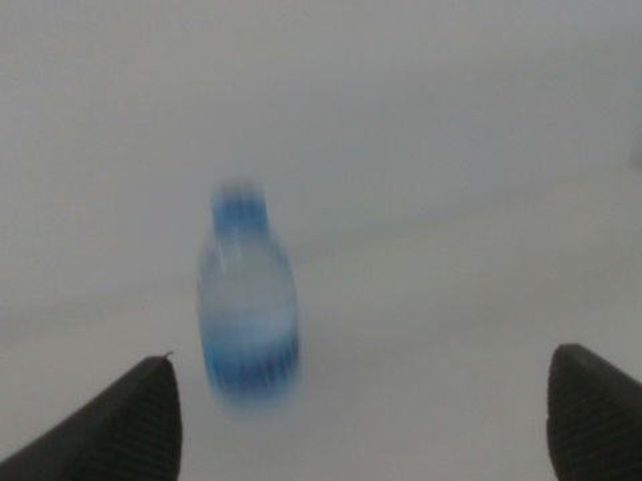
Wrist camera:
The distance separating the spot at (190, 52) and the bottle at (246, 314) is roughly 21.5 centimetres.
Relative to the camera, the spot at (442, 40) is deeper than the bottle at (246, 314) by 19.0 centimetres.
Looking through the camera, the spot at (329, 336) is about 53.9 centimetres away.
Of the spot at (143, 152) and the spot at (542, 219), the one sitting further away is the spot at (542, 219).
